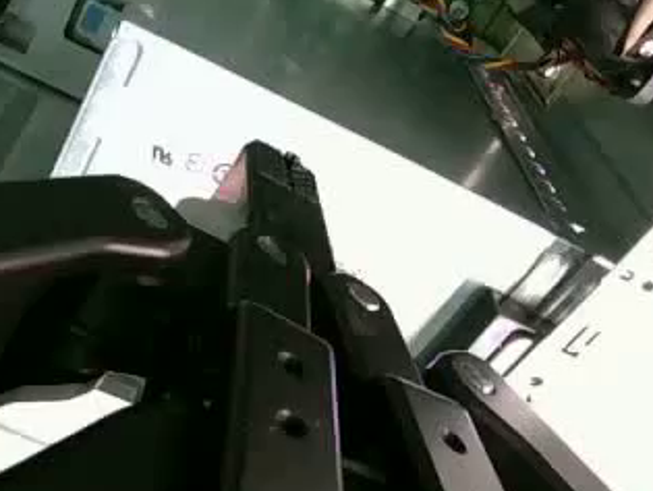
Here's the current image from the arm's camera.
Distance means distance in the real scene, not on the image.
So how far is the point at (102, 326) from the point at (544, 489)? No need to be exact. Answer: About 6 centimetres, straight-line.
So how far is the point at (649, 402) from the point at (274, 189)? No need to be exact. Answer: About 41 centimetres, straight-line.
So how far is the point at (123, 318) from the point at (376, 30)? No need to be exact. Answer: About 22 centimetres, straight-line.
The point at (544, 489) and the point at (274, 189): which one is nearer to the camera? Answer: The nearer one is the point at (544, 489).
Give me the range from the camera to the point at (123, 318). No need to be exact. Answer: Depth: 11 centimetres.
